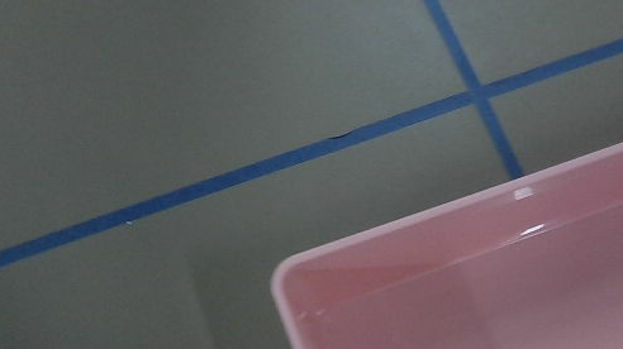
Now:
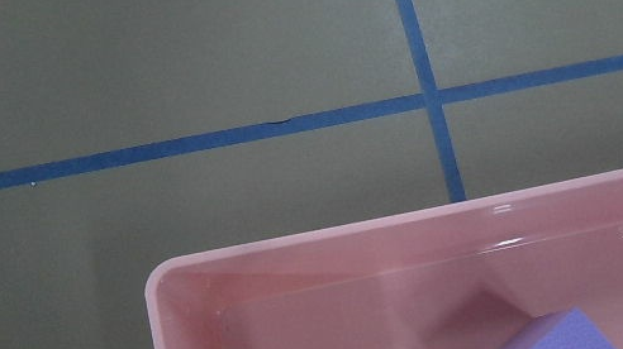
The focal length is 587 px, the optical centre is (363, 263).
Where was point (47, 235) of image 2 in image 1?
[148, 269]
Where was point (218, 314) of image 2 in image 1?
[316, 318]
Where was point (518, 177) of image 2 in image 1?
[571, 154]
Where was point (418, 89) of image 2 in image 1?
[464, 87]
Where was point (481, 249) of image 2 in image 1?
[544, 226]
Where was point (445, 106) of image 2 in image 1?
[492, 100]
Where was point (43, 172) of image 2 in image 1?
[136, 212]
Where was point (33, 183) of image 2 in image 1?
[128, 224]
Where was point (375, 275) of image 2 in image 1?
[454, 262]
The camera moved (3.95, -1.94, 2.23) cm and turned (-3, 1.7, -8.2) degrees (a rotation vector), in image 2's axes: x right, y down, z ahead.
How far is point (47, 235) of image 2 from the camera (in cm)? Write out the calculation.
Match in image 1: (148, 269)
Lens distortion: small
Without the rotation = (148, 269) rotated by (3, -1.7, 8.2) degrees = (131, 206)
Parallax in x = 131 - 47 = 84 px
Pixels from centre = 131 - 363 = -232 px
Depth = (focal length · move right - pixels from centre · move ahead) / parallax = (587 · 3.95 - (-232) · 2.23) / 84 = (2318.65 - (-517.36)) / 84 = 2836.01 / 84 = 33.8 cm
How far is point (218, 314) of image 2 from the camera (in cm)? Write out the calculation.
Match in image 1: (316, 318)
Lens distortion: small
Without the rotation = (316, 318) rotated by (3, -1.7, 8.2) degrees = (293, 279)
Parallax in x = 293 - 218 = 75 px
Pixels from centre = 293 - 363 = -70 px
Depth = (focal length · move right - pixels from centre · move ahead) / parallax = (587 · 3.95 - (-70) · 2.23) / 75 = (2318.65 - (-156.1)) / 75 = 2474.75 / 75 = 33.0 cm
